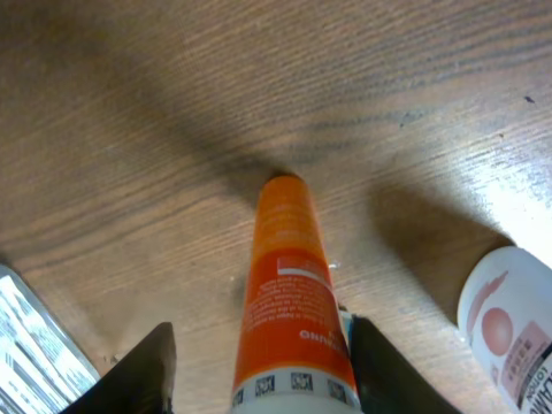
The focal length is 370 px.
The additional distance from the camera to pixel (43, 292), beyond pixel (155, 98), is 4 centimeters.
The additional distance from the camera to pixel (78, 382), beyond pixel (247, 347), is 12 centimeters.
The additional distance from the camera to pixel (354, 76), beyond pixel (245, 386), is 9 centimeters.
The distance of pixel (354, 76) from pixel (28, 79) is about 15 centimeters.
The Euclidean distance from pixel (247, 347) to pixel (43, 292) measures 19 centimeters.
